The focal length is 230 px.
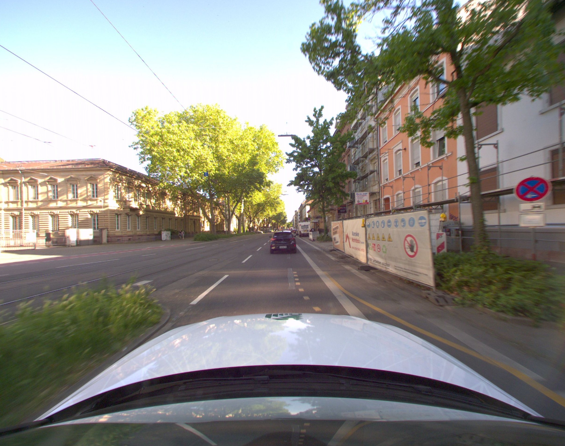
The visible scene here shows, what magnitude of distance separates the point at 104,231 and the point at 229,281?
31559mm

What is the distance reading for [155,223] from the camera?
41.8 meters

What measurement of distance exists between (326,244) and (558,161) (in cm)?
1526

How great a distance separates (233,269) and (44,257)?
17.3 meters

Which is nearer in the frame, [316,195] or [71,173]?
[316,195]

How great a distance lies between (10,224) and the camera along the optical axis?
30431 mm

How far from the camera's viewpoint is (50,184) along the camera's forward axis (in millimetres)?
30420

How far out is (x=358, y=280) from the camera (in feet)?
22.2

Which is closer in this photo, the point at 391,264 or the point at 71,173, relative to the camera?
the point at 391,264

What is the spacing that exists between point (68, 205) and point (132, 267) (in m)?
30.0

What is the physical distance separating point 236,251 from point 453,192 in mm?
13368

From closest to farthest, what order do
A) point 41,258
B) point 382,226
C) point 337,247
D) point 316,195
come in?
point 382,226
point 337,247
point 41,258
point 316,195

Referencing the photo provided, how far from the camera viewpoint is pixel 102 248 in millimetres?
24081

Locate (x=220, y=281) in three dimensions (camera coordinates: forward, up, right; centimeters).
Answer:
(681, -175, -187)

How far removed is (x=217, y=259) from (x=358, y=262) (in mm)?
7347

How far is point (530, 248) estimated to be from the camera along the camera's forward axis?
26.6 feet

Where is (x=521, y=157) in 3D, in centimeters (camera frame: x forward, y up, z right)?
(840, 238, 878)

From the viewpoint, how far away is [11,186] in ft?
101

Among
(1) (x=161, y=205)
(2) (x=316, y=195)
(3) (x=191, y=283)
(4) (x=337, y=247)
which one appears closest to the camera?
(3) (x=191, y=283)

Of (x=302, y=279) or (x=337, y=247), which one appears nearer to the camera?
(x=302, y=279)

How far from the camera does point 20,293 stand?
19.9ft

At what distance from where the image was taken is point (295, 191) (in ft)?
89.7

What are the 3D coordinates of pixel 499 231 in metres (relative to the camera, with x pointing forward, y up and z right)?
(8.87, -0.33, 8.48)
